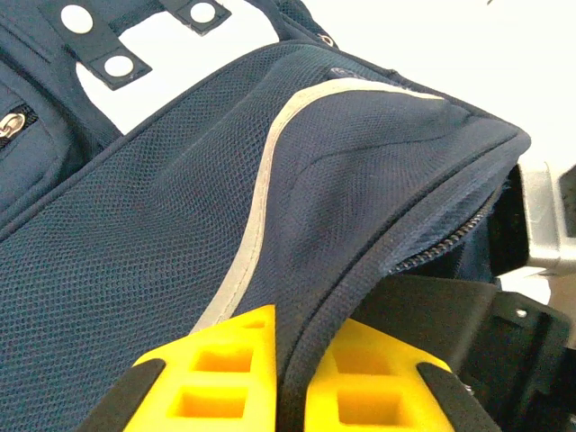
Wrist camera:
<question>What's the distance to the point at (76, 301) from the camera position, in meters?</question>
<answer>Depth: 0.124 m.</answer>
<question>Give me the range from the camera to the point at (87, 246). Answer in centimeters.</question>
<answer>Looks like 13.4 cm.</answer>
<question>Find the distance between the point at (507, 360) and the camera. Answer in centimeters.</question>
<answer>About 9.6 cm from the camera.</answer>
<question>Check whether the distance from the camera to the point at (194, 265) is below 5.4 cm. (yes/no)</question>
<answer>no</answer>
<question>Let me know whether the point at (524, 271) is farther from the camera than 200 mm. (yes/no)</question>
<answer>no</answer>
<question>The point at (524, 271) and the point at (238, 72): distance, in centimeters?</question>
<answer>Straight line: 14.4 cm.</answer>
